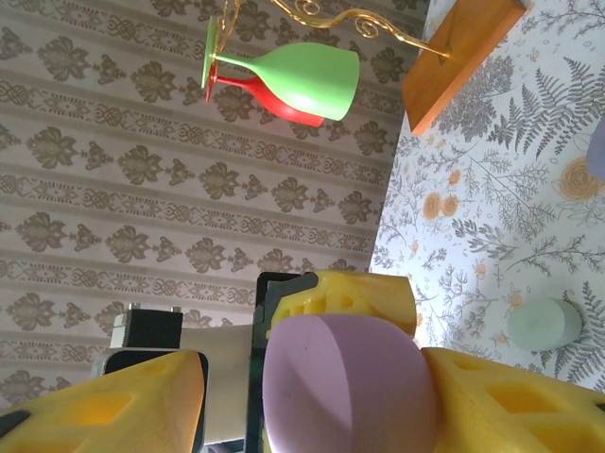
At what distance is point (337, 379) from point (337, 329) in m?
0.011

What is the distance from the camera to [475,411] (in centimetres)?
6.4

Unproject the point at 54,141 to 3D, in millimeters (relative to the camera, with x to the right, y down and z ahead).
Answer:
(-408, -139, 594)

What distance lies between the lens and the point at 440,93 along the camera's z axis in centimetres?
52.6

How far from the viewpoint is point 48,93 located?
581 mm

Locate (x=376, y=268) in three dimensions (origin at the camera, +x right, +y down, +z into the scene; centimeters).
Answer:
(12.7, 7.6, 65.9)

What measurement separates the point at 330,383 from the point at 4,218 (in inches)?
28.28

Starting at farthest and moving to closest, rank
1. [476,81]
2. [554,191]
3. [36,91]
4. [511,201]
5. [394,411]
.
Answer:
[36,91] > [476,81] > [511,201] > [554,191] > [394,411]

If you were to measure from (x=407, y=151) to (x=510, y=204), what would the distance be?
0.821 feet

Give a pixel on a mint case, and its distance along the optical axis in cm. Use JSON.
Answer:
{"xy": [542, 324], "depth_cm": 31.2}

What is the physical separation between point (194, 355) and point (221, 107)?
62.7 cm

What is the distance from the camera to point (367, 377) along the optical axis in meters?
0.073

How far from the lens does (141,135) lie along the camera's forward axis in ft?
2.059

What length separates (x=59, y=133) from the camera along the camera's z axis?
1.950 ft

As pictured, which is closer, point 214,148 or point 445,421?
point 445,421

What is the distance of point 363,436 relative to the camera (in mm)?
69

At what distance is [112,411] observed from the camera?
0.072 m

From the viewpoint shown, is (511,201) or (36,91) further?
(36,91)
